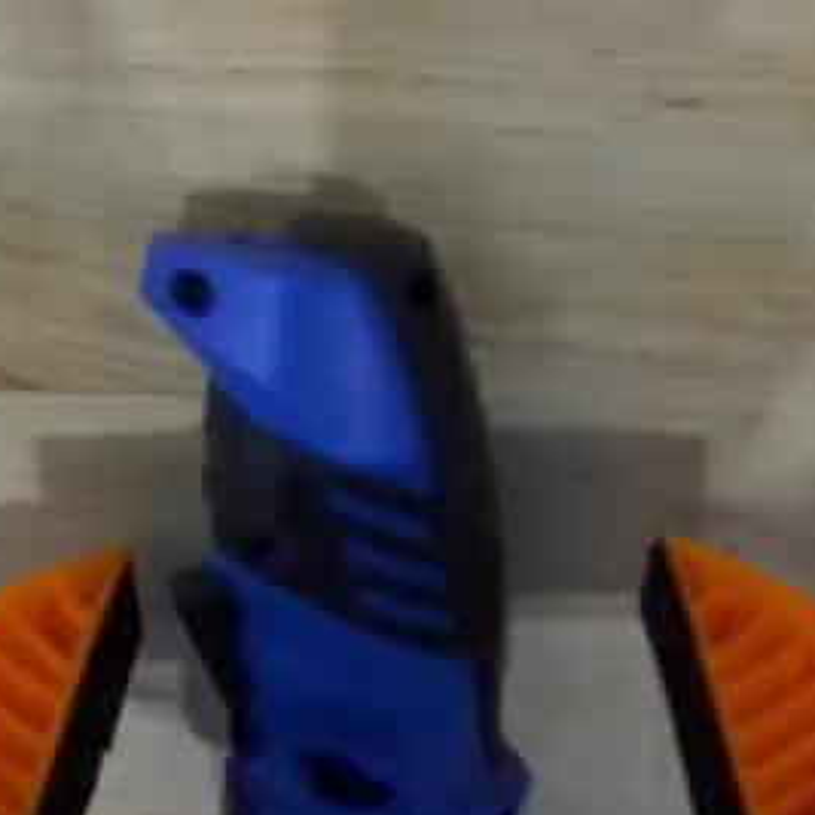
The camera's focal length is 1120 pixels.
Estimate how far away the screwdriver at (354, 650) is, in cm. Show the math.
Real span ≈ 5.0 cm
Opposite edges: (204, 667), (501, 634)
Apparent span = √((501 - 204)² + (667 - 634)²) = 299 px
Distance from the camera = focal length × real span / apparent span = 1120 × 5.0 / 299 = 18.7 cm
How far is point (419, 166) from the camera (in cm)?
18.3
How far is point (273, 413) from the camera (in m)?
0.164
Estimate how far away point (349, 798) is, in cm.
18.8
